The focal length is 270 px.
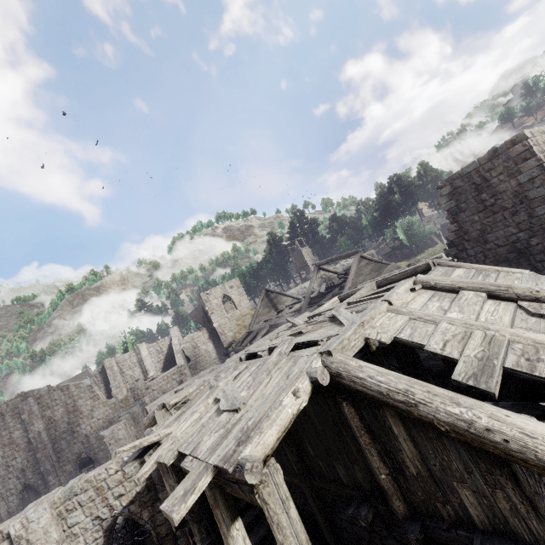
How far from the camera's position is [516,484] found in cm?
356

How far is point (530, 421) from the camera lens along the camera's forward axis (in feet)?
11.2

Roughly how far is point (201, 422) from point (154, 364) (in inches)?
1505

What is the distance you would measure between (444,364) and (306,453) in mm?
5564

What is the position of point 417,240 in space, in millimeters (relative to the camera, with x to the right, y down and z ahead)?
(22744, -5002, 42688)

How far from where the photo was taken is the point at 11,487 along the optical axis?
25.8m

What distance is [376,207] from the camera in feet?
195

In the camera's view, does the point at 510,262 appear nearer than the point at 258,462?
No

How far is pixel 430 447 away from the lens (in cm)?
429

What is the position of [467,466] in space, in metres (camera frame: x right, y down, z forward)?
(2.84, 2.81, 3.96)

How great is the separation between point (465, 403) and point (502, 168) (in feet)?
46.1

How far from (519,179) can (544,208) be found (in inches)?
66.1

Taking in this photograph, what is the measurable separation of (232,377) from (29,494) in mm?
34909

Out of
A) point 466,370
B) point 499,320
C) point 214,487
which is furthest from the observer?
point 499,320

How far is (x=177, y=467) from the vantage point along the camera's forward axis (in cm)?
699

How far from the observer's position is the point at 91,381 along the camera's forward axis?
29.2 metres

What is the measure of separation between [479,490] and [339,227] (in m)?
69.1

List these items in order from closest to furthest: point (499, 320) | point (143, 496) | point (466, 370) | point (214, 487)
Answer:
1. point (466, 370)
2. point (214, 487)
3. point (499, 320)
4. point (143, 496)

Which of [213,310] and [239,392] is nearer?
[239,392]

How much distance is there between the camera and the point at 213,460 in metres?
4.13

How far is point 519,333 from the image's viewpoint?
520 cm

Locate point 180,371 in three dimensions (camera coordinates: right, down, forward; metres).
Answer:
(-10.49, 11.37, 31.22)

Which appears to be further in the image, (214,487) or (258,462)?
(214,487)
